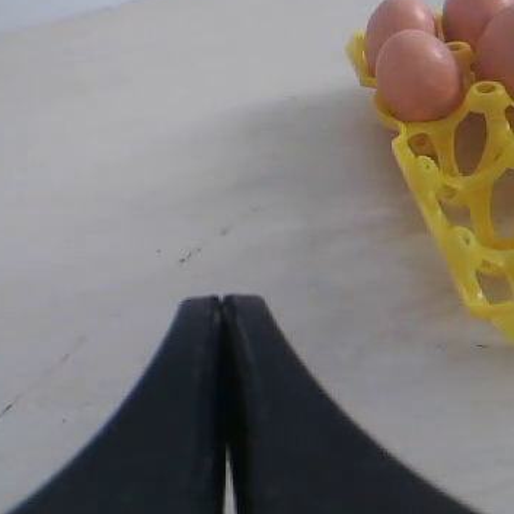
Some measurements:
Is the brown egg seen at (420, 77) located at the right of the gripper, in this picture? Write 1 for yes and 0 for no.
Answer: 1
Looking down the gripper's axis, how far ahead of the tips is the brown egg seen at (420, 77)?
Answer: 25 cm.
